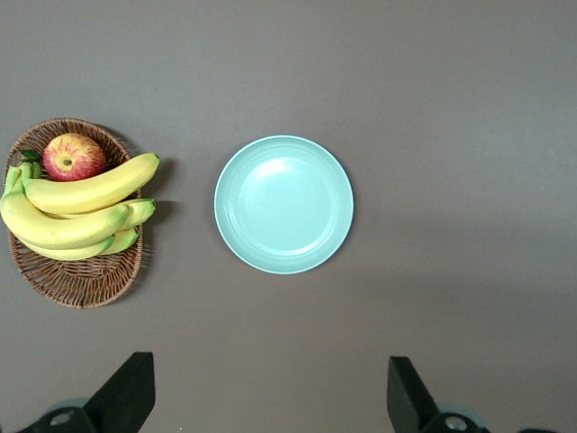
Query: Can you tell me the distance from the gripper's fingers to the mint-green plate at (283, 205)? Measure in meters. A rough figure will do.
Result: The straight-line distance between the gripper tips and the mint-green plate at (283, 205) is 0.44 m.
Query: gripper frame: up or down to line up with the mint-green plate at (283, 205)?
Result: To aim directly at the mint-green plate at (283, 205), the end effector must shift, in its own frame, up.
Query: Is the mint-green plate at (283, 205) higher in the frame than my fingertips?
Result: Yes.
